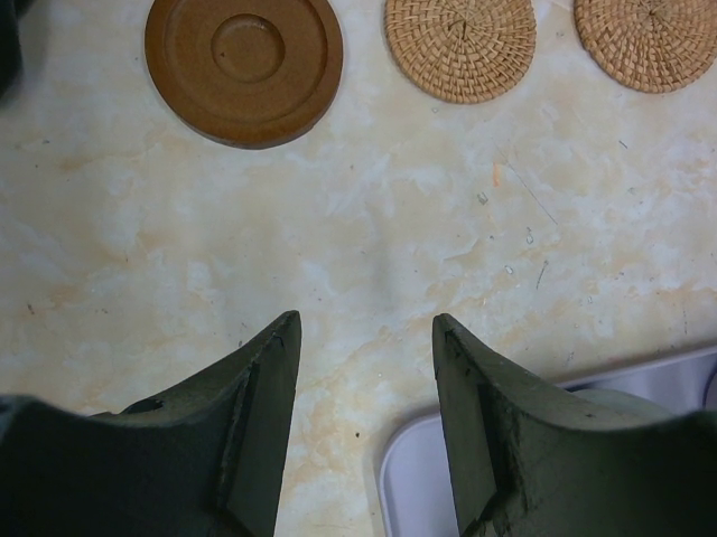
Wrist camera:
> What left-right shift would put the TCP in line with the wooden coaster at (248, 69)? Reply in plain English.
From here, 6.9 centimetres to the left.
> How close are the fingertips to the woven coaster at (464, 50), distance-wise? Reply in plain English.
About 20.3 centimetres from the woven coaster at (464, 50).
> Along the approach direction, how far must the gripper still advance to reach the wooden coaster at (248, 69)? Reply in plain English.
About 16.7 centimetres along the axis.
